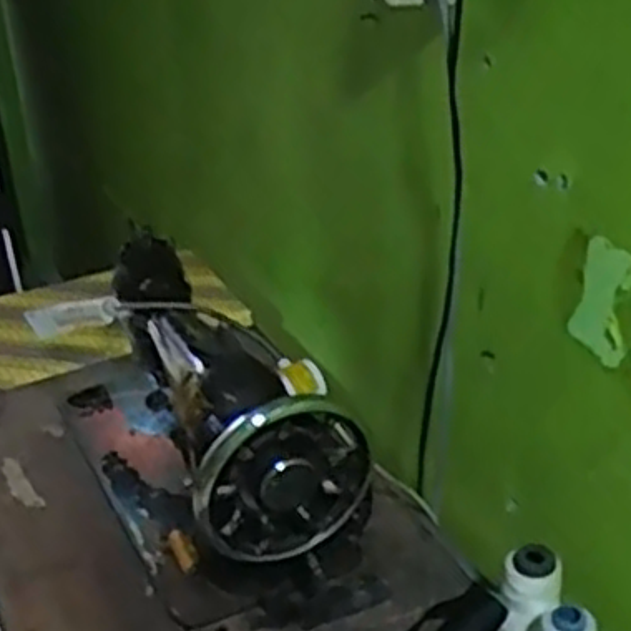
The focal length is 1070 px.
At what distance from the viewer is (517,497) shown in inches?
36.11

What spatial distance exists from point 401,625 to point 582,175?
1.198 feet

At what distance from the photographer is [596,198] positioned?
72.8cm

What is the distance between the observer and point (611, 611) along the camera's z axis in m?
0.830

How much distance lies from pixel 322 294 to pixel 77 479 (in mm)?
335

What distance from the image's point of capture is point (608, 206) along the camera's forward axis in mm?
720

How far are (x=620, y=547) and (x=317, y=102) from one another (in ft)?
1.708

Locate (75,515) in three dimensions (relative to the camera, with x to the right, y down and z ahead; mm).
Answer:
(-222, 185, 959)

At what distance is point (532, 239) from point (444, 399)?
0.590 feet

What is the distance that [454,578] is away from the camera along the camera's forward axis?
869 mm

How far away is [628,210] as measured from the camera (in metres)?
0.707

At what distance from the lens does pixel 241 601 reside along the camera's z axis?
0.856 metres

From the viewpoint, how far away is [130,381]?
113.5cm

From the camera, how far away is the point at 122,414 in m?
1.101

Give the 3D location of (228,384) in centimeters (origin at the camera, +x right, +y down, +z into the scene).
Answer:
(-6.6, 5.2, 79.8)

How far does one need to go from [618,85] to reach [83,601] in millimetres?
561

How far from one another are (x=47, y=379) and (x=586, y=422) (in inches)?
24.02

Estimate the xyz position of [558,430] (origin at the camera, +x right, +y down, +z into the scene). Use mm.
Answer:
(185, 90, 833)
